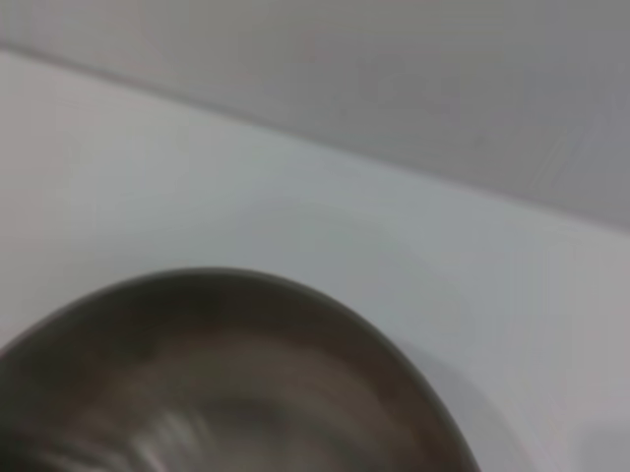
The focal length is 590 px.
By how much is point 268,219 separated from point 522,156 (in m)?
0.147

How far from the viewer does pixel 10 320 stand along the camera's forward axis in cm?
31.1

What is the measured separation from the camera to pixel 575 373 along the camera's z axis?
0.286 meters

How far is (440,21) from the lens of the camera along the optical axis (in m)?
0.290

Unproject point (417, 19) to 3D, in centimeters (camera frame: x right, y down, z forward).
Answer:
(4.7, -10.7, 29.3)

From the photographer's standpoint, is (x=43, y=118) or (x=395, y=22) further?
(x=43, y=118)

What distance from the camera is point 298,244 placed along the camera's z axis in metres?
0.341

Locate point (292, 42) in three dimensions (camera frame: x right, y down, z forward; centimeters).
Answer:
(-1.6, -11.0, 33.7)

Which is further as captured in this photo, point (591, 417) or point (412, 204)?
point (412, 204)

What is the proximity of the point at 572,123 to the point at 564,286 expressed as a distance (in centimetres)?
8.4

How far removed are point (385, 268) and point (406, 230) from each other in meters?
0.029

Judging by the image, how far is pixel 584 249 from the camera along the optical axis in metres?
0.330

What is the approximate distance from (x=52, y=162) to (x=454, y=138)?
0.824 ft

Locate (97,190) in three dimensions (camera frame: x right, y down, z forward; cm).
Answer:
(-13.7, -2.9, 36.8)

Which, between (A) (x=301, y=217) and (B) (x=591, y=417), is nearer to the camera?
(B) (x=591, y=417)

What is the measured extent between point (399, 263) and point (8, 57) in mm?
338

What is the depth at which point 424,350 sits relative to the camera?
296mm

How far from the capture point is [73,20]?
394mm

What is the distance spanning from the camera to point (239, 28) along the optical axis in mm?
343

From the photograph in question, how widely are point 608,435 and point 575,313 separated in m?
0.062

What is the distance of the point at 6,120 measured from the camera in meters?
0.411
